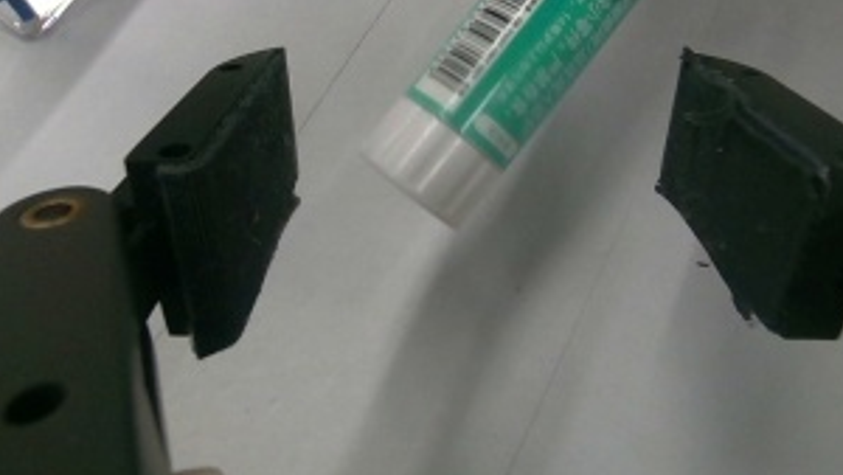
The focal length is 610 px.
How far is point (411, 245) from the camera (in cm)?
15.8
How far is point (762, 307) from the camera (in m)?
0.09
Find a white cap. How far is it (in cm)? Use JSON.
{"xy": [417, 153], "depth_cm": 11.0}
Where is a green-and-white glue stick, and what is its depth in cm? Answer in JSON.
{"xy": [459, 125], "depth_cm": 11.0}
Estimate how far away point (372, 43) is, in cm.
18.7
